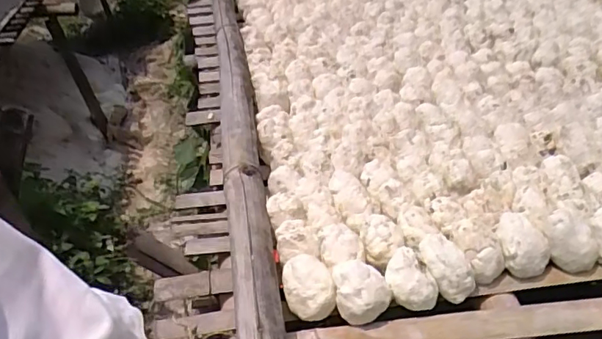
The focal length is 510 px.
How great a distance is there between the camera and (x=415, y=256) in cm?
67.6

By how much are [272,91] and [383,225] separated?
0.415 meters

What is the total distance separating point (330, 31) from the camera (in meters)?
1.170

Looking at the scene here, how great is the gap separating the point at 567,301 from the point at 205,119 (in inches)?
28.88

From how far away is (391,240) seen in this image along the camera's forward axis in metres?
0.699

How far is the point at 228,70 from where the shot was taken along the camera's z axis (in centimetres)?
103.5

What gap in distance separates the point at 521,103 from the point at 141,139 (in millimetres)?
1675

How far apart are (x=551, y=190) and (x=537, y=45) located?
489mm

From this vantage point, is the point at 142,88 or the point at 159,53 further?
the point at 159,53

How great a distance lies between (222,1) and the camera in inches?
48.70

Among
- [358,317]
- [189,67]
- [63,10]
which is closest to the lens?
[358,317]

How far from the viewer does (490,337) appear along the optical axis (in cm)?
64.6

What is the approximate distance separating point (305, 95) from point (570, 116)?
19.23 inches

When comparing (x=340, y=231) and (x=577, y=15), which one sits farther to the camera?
(x=577, y=15)

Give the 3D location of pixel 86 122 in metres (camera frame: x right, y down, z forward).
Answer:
(-0.925, -0.202, 2.220)

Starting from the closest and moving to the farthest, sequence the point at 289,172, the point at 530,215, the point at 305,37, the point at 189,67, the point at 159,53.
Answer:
1. the point at 530,215
2. the point at 289,172
3. the point at 305,37
4. the point at 189,67
5. the point at 159,53

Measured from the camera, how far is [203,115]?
3.463 ft

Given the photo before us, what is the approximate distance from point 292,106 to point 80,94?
1651mm

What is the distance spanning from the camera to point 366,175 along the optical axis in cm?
82.5

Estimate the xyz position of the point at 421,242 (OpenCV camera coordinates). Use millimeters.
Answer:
(164, 100, 702)

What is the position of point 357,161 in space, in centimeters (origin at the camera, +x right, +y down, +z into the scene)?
(9.3, -1.4, 85.0)

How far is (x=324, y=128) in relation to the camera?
917 mm

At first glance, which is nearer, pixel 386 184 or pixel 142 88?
pixel 386 184
